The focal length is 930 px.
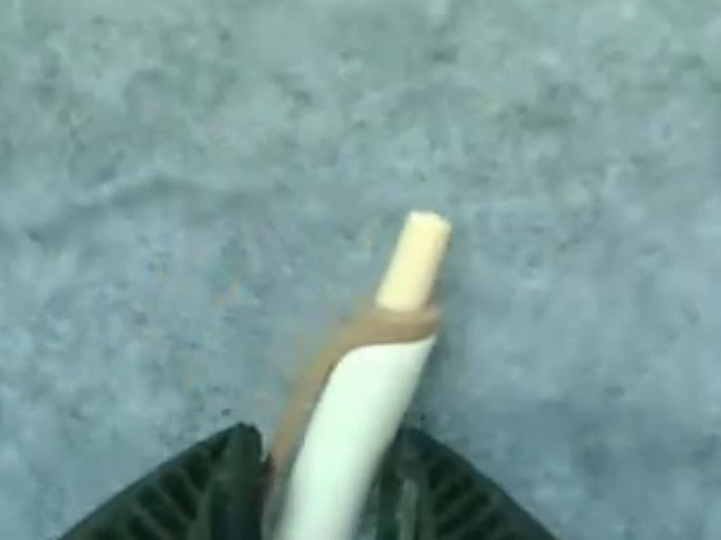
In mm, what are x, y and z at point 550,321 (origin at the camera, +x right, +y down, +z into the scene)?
(25, 7, 125)

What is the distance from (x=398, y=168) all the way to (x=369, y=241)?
1.1cm

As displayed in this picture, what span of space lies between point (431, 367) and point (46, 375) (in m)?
0.057

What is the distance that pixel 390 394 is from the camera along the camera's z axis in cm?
12.2

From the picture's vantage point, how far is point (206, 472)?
0.378 ft

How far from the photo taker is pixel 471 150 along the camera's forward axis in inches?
4.84

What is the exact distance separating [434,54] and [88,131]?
1.93 inches

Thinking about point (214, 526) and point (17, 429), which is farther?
point (17, 429)

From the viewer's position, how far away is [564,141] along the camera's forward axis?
0.121 metres

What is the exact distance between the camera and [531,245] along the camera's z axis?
0.407 feet

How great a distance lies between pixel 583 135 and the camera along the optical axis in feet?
0.395

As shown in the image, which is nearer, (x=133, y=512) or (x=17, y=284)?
(x=133, y=512)

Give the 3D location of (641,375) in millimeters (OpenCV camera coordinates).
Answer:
(37, 14, 125)

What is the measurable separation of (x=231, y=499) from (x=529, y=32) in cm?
6.9

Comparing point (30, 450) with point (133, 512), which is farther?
point (30, 450)

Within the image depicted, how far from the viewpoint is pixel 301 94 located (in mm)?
125

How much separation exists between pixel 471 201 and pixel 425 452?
33 millimetres

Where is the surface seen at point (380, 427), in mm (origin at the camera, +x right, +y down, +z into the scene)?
(3, 20, 121)

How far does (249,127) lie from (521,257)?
0.040 meters

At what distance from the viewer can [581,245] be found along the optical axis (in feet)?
0.404

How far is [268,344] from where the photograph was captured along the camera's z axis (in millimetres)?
132
